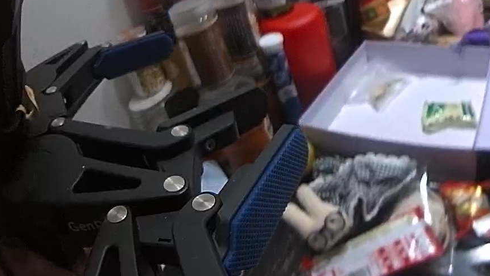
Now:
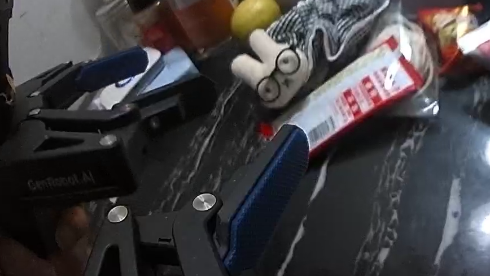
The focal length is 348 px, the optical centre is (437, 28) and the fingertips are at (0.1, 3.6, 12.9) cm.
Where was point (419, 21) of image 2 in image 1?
[440, 192]
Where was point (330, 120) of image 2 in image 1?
[367, 268]
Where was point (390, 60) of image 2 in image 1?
[417, 227]
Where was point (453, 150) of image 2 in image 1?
out of view
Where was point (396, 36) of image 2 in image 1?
[422, 207]
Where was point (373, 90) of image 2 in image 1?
[403, 251]
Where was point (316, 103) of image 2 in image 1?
[355, 253]
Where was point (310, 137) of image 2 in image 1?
out of view
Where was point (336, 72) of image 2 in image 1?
[371, 228]
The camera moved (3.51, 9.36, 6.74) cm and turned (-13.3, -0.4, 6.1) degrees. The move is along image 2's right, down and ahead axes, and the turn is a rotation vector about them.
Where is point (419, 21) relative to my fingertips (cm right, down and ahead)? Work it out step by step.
In image 1: (440, 192)
Lens distortion: too large to triangulate
Depth: about 30.0 cm
Right of the camera = (x - centre x) * depth / focal length = (419 - 437) * 30.0 / 348 = -1.6 cm
Down from the camera = (y - centre y) * depth / focal length = (21 - 28) * 30.0 / 348 = -0.6 cm
From the fingertips = (right, down, depth) - fingertips = (-1.6, -0.6, 30.0) - (0.1, 3.6, 12.9) = (-1.7, -4.2, 17.1) cm
Between the fingers? no
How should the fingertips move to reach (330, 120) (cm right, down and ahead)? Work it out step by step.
In image 1: (367, 268)
Lens distortion: noticeable, but triangulation still works here
With the camera's turn undone = (367, 268) rotated by (13.3, 0.4, -6.1) degrees = (396, 169)
Disparity in x = 396 - 330 = 66 px
Pixels from centre = 396 - 437 = -41 px
Depth = (focal length * move right - pixels from centre * move ahead) / disparity = (348 * 3.51 - (-41) * 6.74) / 66 = (1221.48 - (-276.34)) / 66 = 1497.82 / 66 = 22.7 cm
Right of the camera: about -7.4 cm
Down from the camera: about 6.3 cm
From the fingertips = (right, down, depth) - fingertips = (-7.4, 6.3, 22.7) - (0.1, 3.6, 12.9) = (-7.5, 2.7, 9.8) cm
Between the fingers? no
